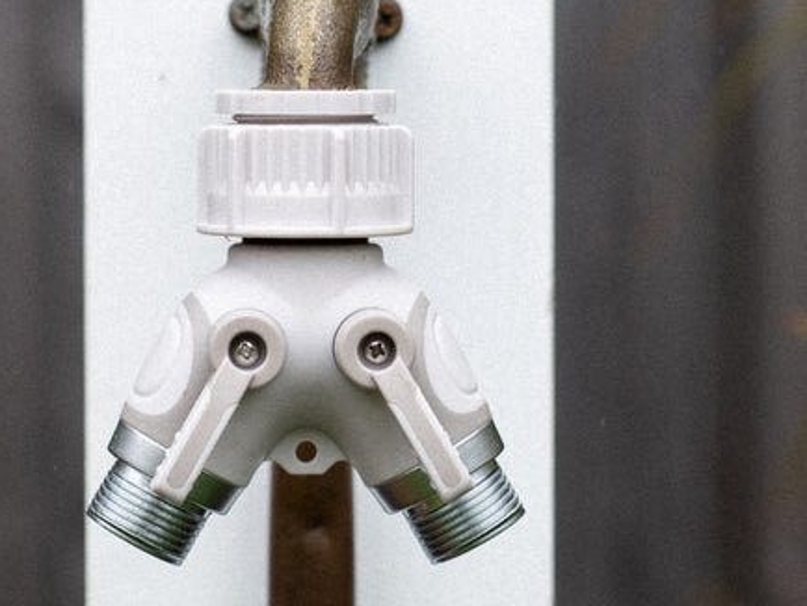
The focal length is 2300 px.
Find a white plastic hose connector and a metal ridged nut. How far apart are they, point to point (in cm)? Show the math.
White plastic hose connector: at (305, 402), depth: about 51.2 cm
Metal ridged nut: at (145, 515), depth: about 50.7 cm
Difference in the image plane: about 4.3 cm
Depth difference = 51.2 - 50.7 = 0.5 cm
Total distance = sqrt(difference in the image plane^2 + depth difference^2) = sqrt(4.3^2 + 0.5^2) = 4.3 cm
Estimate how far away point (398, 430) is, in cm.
50.9
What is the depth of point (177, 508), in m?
0.507
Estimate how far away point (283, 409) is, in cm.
51.2
